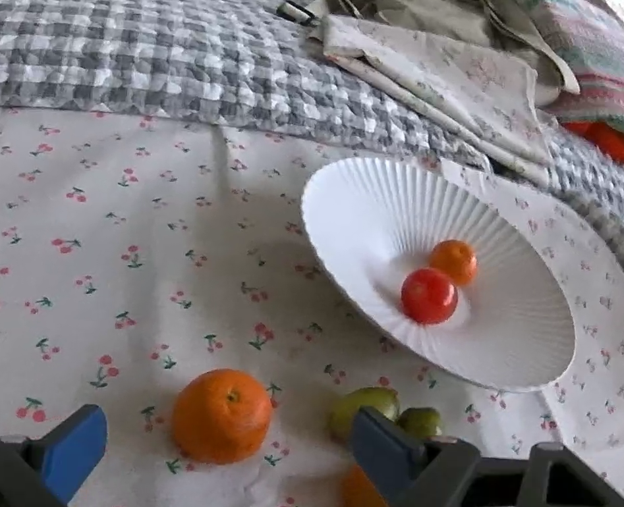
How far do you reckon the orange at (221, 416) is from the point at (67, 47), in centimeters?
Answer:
34.5
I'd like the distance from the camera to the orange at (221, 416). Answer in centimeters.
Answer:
18.7
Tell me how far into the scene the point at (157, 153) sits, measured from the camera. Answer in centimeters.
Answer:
35.5
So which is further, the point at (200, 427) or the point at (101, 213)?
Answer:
point at (101, 213)
